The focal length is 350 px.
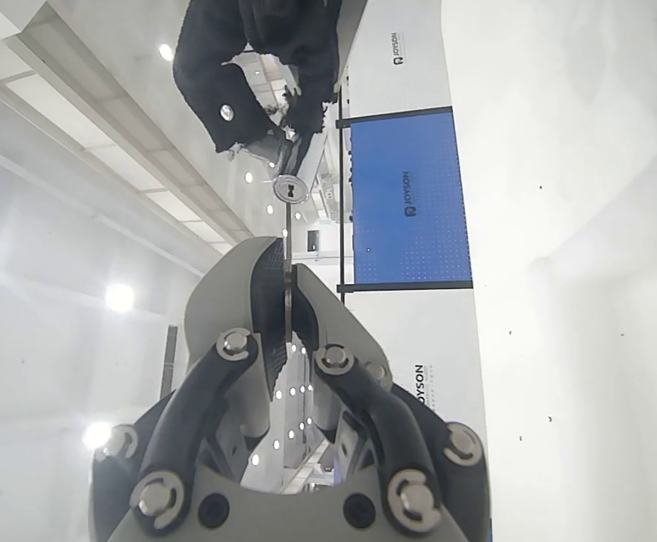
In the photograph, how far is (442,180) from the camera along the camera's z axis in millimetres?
2879

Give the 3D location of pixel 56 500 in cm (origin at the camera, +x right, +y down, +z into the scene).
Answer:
(-315.4, 269.1, 356.5)

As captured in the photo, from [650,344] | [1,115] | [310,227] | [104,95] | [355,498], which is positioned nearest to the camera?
[355,498]

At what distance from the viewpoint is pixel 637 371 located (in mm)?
201

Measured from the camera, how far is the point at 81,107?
13.628 feet

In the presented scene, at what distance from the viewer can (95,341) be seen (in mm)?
4342

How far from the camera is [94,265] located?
4513 mm

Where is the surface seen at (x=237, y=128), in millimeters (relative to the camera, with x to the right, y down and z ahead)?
(-42, -66, 156)

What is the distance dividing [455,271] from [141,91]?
5.071m

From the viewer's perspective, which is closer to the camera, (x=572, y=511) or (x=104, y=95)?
(x=572, y=511)

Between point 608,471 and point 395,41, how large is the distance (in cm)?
354.5

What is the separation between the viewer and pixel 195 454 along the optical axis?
6.7cm

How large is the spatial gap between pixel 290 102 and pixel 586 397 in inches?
10.71

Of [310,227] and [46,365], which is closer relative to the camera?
[46,365]

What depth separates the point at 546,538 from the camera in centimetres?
30.0

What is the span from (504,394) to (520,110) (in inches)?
11.81

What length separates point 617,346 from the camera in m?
0.219
